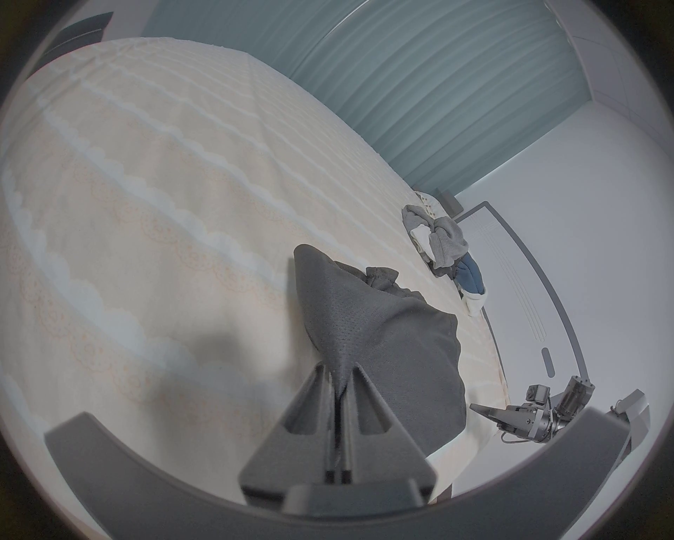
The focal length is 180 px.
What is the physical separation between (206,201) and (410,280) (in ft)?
1.03

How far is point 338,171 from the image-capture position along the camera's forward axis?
33.2 centimetres

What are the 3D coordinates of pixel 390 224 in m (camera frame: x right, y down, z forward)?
(0.119, -0.099, 0.382)

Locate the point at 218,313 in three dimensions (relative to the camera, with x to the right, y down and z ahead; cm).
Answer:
(-6.8, 2.5, 9.3)

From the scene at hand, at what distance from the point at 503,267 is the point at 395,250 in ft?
3.66

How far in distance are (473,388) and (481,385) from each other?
0.11m

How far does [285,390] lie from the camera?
97 mm

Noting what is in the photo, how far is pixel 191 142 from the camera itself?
0.12 metres

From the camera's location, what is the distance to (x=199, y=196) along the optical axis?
11.4 cm

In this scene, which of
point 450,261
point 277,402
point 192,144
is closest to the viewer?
point 277,402

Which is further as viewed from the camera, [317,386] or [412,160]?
[412,160]

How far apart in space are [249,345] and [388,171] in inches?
39.46

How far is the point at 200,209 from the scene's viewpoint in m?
0.11

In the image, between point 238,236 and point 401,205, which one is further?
point 401,205

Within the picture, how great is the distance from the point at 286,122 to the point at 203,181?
0.28 m

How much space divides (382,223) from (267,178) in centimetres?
23.9

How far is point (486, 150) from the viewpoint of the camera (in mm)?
1116

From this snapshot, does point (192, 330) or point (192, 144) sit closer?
point (192, 330)

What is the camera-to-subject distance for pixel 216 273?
10.2cm

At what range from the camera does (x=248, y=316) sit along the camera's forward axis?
0.10 m

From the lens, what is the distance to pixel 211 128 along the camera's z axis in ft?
0.49

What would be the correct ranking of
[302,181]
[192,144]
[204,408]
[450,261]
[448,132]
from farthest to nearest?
1. [448,132]
2. [450,261]
3. [302,181]
4. [192,144]
5. [204,408]

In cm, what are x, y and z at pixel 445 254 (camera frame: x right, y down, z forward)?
(27.0, -3.8, 40.4)
